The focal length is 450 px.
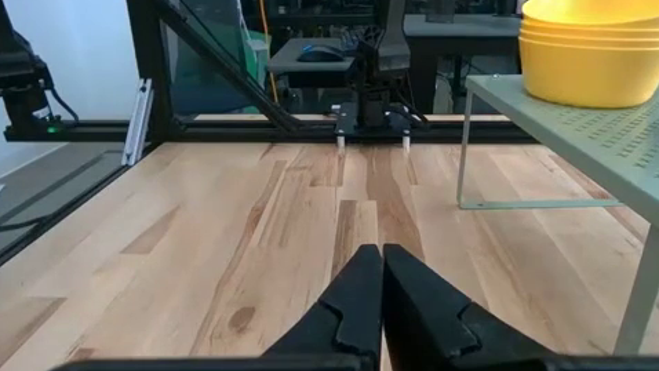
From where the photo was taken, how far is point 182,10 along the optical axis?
2.344 feet

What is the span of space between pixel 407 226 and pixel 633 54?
25.8 centimetres

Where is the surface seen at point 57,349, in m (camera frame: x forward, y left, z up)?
(0.328, 0.198, -0.120)

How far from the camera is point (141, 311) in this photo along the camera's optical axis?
366 millimetres

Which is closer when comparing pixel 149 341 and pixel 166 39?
pixel 149 341

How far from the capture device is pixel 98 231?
488mm

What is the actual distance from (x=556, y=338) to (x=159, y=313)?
30.7cm

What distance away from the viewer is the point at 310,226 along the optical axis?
49.0cm

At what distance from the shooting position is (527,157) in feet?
2.199

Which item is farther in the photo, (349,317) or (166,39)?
(166,39)

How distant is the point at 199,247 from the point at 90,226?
14.1 centimetres

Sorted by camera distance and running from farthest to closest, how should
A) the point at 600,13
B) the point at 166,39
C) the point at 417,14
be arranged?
the point at 417,14 → the point at 166,39 → the point at 600,13

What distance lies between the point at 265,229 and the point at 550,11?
1.137ft

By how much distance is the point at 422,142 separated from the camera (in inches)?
29.52

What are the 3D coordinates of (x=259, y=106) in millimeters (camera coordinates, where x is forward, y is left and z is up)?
(750, 116, 131)

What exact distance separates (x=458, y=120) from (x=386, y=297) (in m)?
0.791

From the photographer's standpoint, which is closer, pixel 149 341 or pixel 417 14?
pixel 149 341

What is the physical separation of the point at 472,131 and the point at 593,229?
32.9cm

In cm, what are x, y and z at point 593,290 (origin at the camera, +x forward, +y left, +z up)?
(37.7, -22.8, -9.0)

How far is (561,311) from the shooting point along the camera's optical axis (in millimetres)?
353

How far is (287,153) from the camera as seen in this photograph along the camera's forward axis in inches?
28.00

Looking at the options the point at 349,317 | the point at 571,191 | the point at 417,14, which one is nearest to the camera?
the point at 349,317

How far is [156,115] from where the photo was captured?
75.2 cm
